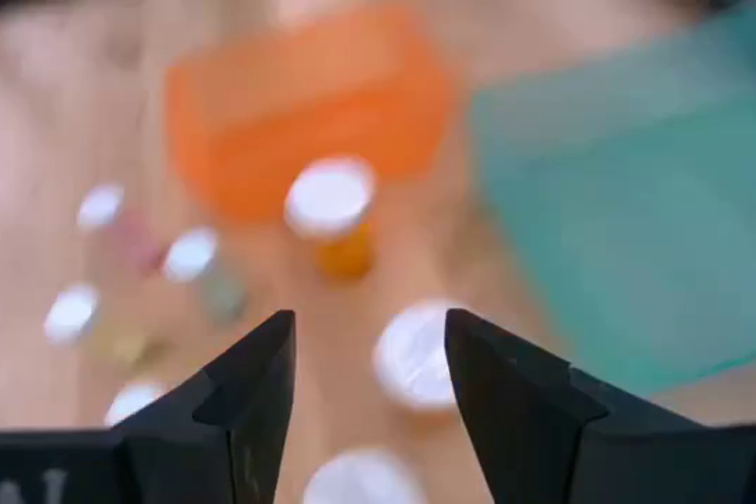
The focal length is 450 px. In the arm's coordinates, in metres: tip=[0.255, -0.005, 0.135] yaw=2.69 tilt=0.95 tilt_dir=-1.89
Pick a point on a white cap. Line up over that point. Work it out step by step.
White cap: at (415, 352)
Spot straight below the gripper: (410, 440)
Error right in the picture ≈ 0.007 m
Error up in the picture ≈ 0.025 m
Picture right, in the arm's axes = (cos(yaw), sin(yaw)) = (cos(2.69), sin(2.69)) = (-0.900, 0.436)
Picture up, in the arm's axes = (-sin(yaw), cos(yaw)) = (-0.436, -0.900)
Move = error right × picture right + error up × picture up = 0.007 × (-0.900, 0.436) + 0.025 × (-0.436, -0.900) = (-0.017, -0.019) m
Target = tip + move = (0.255, -0.005) + (-0.017, -0.019) = (0.238, -0.024) m
Length of the move = √((-0.017)² + (-0.019)²) = 0.025 m
Lined up before the move (within 0.02 m)? 0.025 ≥ 0.02, so no
